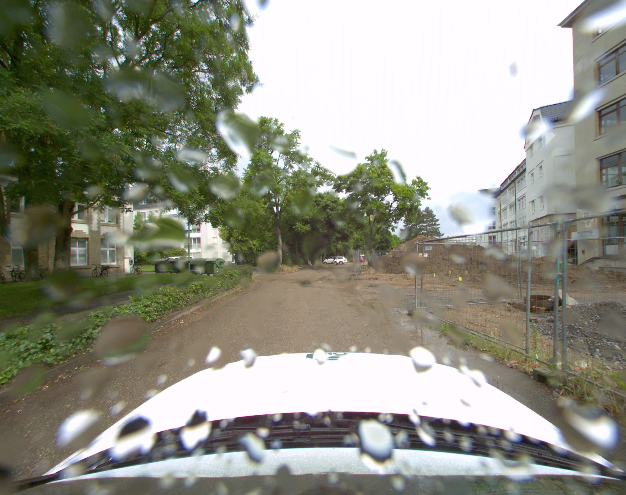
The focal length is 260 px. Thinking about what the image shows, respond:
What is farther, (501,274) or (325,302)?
(501,274)

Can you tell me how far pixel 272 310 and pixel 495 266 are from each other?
15.9m

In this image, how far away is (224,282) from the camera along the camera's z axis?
10.4 meters

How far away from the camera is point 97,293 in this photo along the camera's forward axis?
34.1 ft

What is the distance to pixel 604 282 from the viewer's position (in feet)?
38.7

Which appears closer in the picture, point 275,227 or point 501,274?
point 501,274

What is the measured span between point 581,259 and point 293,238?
26.7 metres

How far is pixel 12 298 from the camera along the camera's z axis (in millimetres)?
9251

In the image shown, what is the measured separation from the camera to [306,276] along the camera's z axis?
21099 millimetres

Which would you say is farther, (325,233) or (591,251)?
(325,233)

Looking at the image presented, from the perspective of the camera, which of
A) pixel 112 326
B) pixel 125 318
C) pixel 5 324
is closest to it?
pixel 112 326

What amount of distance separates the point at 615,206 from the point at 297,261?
28807mm

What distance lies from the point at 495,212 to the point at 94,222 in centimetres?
8417

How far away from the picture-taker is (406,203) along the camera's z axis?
69.7 feet

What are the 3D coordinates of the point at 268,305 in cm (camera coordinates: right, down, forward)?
(-149, 194, 863)

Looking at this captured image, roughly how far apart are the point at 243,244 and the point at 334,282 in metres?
25.2

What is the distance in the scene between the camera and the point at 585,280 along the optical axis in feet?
38.7

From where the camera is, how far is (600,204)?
19.2 metres

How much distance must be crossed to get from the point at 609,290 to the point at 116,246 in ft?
110

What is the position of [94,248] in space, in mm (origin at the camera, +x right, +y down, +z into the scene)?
(-18437, 160, 22501)

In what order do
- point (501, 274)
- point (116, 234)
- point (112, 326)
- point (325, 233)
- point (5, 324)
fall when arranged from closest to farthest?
point (112, 326) < point (5, 324) < point (501, 274) < point (116, 234) < point (325, 233)

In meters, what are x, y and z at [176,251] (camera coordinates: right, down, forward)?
(-24.90, 0.84, 48.07)

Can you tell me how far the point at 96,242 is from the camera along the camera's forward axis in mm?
22670
